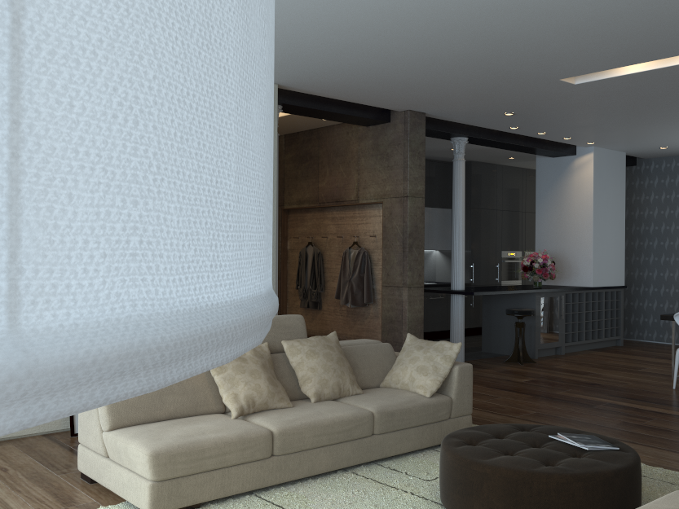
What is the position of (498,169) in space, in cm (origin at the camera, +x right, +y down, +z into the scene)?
(280, -150, 1273)

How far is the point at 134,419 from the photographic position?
13.7 ft

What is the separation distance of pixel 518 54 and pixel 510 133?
402 centimetres

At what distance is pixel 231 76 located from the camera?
210mm

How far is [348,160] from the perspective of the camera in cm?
878

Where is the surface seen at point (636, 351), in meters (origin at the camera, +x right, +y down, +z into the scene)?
(4.34, 1.42, 10.56)

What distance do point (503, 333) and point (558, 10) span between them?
6.07m

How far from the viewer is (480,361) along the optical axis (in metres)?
9.45

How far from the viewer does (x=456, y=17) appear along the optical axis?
4.88 m

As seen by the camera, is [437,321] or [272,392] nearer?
[272,392]

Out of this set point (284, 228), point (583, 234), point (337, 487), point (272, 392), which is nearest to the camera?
point (337, 487)

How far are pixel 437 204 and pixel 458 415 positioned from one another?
7.41 meters

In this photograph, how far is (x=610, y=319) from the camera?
1111cm

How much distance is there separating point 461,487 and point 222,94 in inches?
148

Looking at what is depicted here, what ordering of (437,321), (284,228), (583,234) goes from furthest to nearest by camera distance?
(437,321), (583,234), (284,228)

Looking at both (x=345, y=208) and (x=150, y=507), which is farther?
(x=345, y=208)

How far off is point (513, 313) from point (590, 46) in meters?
4.37

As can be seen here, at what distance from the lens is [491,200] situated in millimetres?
12609

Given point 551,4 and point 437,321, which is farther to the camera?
point 437,321

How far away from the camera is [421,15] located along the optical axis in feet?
15.9

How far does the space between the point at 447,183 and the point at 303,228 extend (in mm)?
3799

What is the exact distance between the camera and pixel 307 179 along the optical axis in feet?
30.8

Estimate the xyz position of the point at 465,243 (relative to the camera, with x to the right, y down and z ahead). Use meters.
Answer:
(2.16, -0.18, 12.33)
